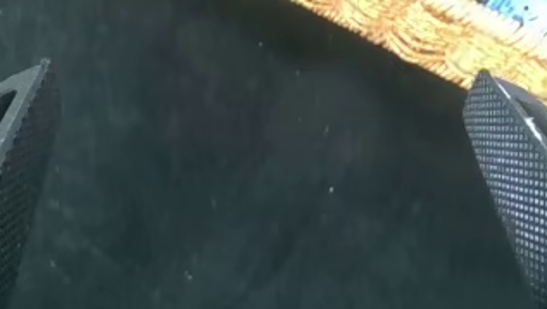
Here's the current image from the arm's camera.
**Question:** please estimate depth for the spot at (x=169, y=302)
(in inches) Round it. Number only.
**Answer:** 10

**Question:** Find the distance between the spot at (x=92, y=277) and the camera. (in inches) Round it. Number only.
**Answer:** 10

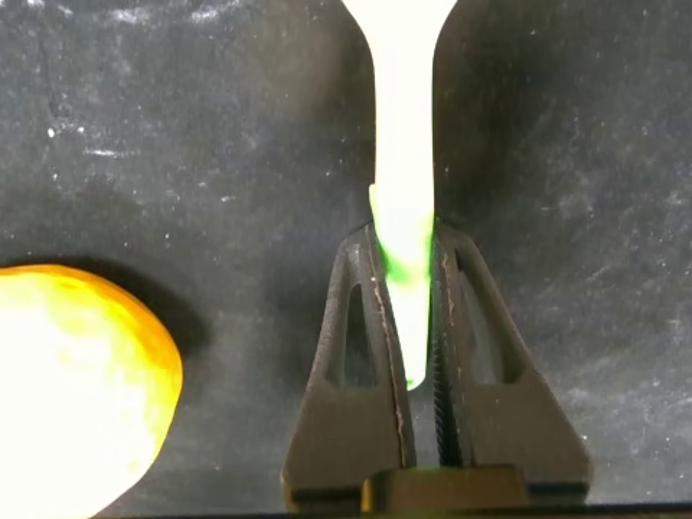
**Question:** please estimate depth for the spot at (x=549, y=160)
(in inches) Round it. Number only.
**Answer:** 4

**Question:** Find the distance between the spot at (x=669, y=179) and the camera. (in inches) Round it. Number only.
**Answer:** 5

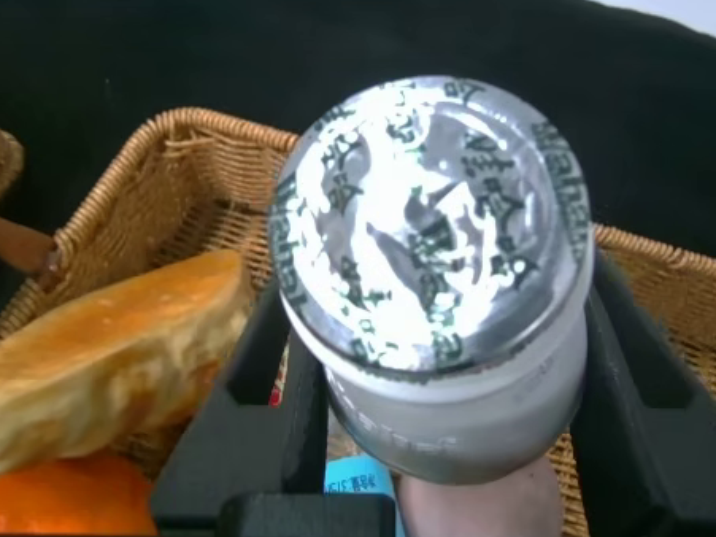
**Question:** please estimate depth for the spot at (x=121, y=10)
(in inches) Round it. Number only.
**Answer:** 15

**Question:** Find the distance between the spot at (x=267, y=65) and the camera. (in inches) Round it. Number only.
**Answer:** 15

